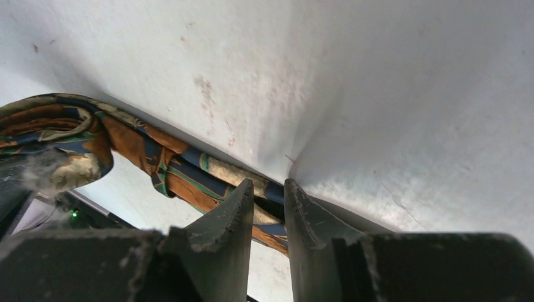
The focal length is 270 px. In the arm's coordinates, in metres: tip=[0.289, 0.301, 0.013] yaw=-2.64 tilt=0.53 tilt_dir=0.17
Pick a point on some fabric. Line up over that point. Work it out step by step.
Fabric: pixel (69, 123)
Spot straight below the gripper: (273, 176)
Error right in the picture: about -0.144 m
Error up in the picture: about 0.008 m
Picture right, in the arm's axes = (cos(yaw), sin(yaw)) = (cos(-2.64), sin(-2.64)) = (-0.877, -0.481)
Picture up, in the arm's axes = (-sin(yaw), cos(yaw)) = (0.481, -0.877)
Move = error right * picture right + error up * picture up = -0.144 * (-0.877, -0.481) + 0.008 * (0.481, -0.877) = (0.130, 0.062) m
New position = tip + move = (0.289, 0.301) + (0.130, 0.062) = (0.419, 0.363) m
Distance to move = sqrt(0.130^2 + 0.062^2) = 0.144 m
Already lined up (within 0.02 m)? 0.144 >= 0.02, so no
